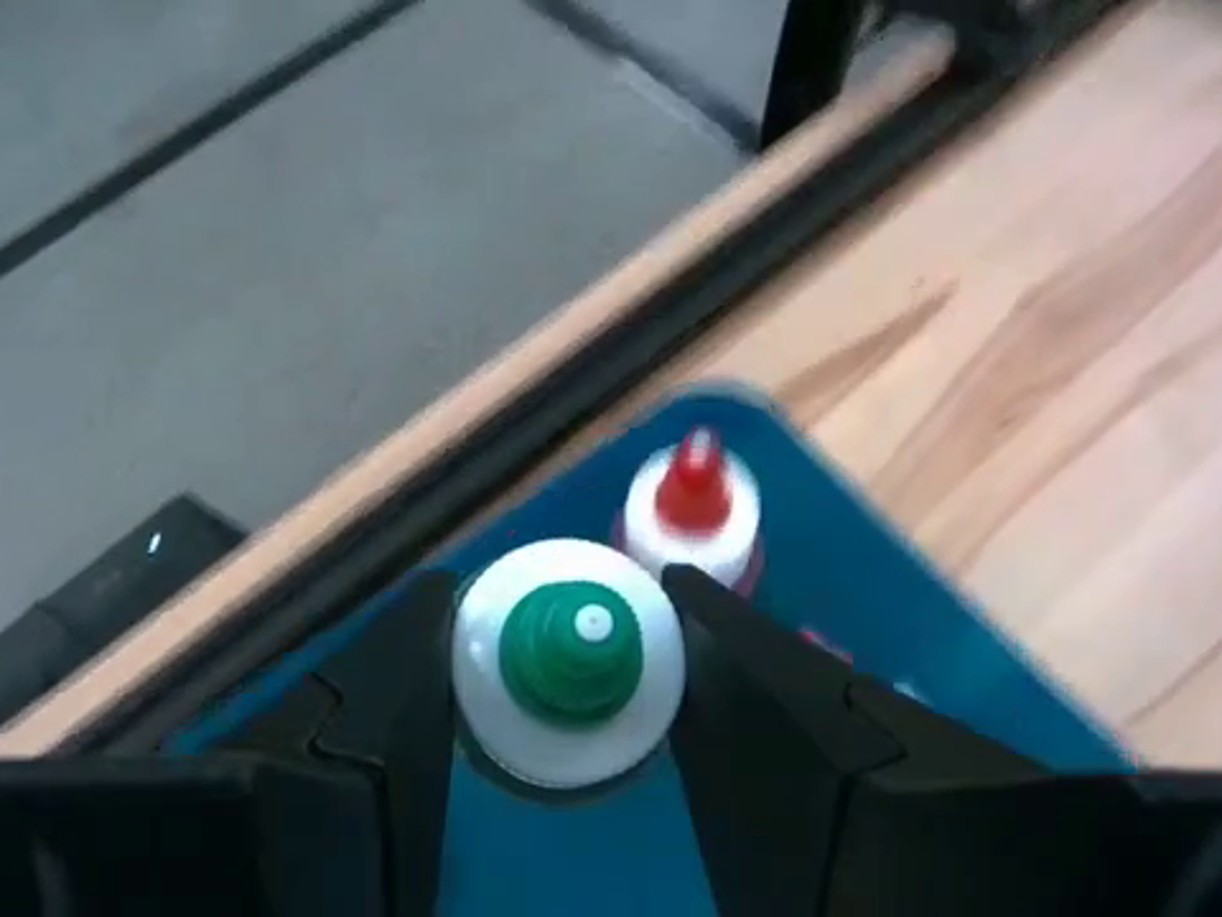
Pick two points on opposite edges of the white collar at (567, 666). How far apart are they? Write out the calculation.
Actual size: about 2.7 cm
Edge pixels: (567, 538), (567, 788)
Apparent size = 788 - 538 = 250 px
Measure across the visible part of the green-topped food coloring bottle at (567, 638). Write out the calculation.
Actual size: about 2.7 cm
Edge pixels: (567, 538), (567, 788)
Apparent size = 788 - 538 = 250 px
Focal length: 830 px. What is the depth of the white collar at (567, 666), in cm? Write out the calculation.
Depth = focal length * actual size / apparent size = 830 * 2.7 / 250 = 9.0 cm
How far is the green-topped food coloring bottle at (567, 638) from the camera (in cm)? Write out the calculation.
Depth = focal length * actual size / apparent size = 830 * 2.7 / 250 = 9.0 cm
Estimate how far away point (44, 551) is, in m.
1.30
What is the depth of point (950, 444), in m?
0.27
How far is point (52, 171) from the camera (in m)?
1.69
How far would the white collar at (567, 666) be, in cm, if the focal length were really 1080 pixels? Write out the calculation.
Depth = focal length * actual size / apparent size = 1080 * 2.7 / 250 = 11.7 cm
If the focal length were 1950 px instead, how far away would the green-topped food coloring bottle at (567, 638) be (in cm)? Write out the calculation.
Depth = focal length * actual size / apparent size = 1950 * 2.7 / 250 = 21.1 cm
